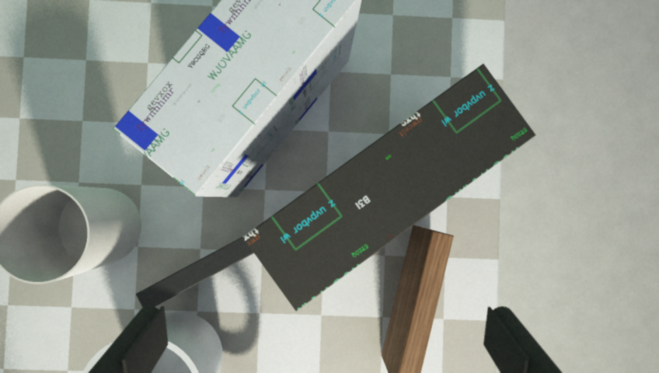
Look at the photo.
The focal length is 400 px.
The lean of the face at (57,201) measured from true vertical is 0°.
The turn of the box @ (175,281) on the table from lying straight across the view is 28°.
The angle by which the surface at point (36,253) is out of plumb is 0°.
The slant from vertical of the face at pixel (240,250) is 90°.
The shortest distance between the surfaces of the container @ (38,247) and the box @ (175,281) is 3.5cm.
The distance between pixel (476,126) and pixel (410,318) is 13.5cm.
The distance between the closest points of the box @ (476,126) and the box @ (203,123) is 3.4cm.
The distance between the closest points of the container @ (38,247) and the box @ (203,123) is 5.6cm.
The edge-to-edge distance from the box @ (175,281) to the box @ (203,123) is 3.1cm.
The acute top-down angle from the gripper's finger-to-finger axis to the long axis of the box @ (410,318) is 76°.
